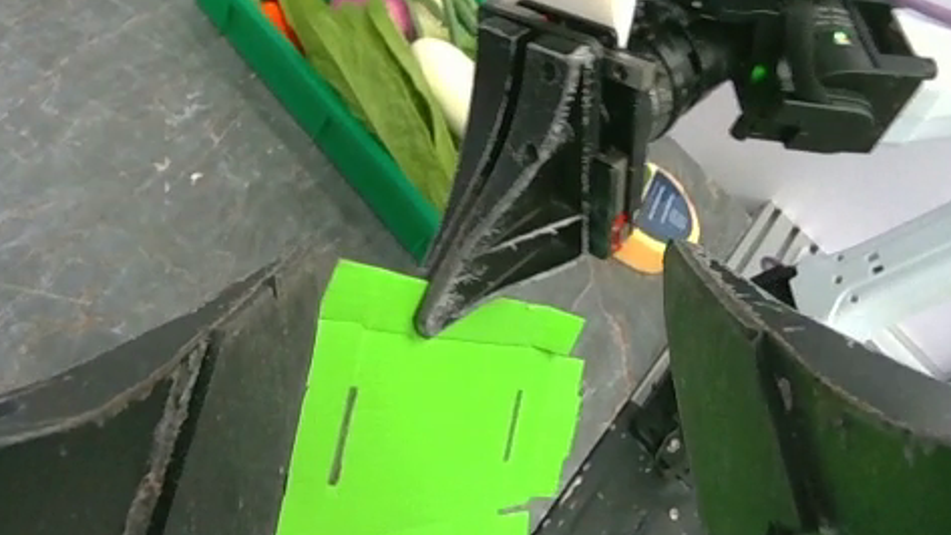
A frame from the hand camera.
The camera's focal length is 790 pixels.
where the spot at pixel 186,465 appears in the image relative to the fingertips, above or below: Below
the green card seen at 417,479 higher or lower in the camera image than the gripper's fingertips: Lower
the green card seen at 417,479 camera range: 31 centimetres
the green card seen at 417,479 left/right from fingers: Left 3 centimetres
